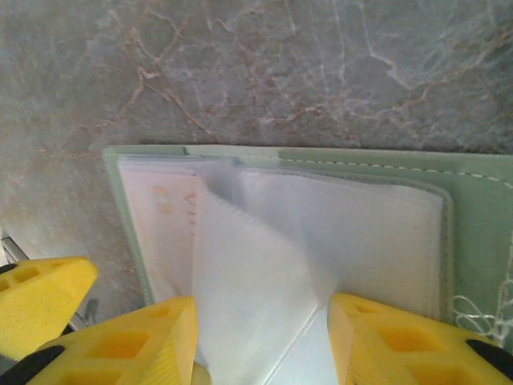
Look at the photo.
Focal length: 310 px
How much up-down offset separates the card holder at 481,216 from the TCP's approach line in the tool frame? Give it in m. -> Moving 0.039m up aligns it.
The card holder at 481,216 is how far from the camera? Give it in m. -> Its depth is about 0.066m.
how much to nudge the hand left or right for the card holder at 481,216
Give it in m. -> Estimate: 0.047m right.
